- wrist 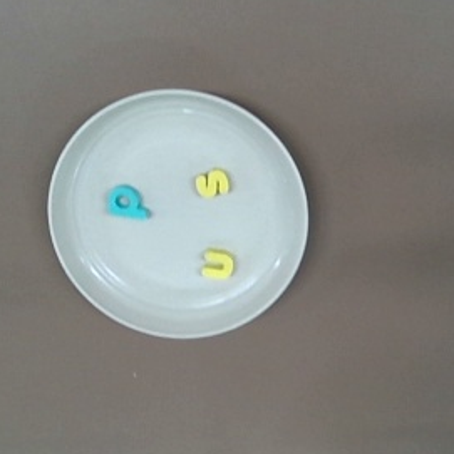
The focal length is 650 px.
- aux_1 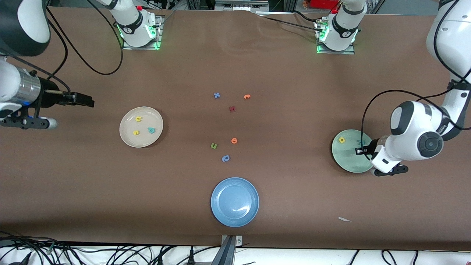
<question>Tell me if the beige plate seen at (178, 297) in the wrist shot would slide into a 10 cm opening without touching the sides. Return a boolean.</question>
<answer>False</answer>
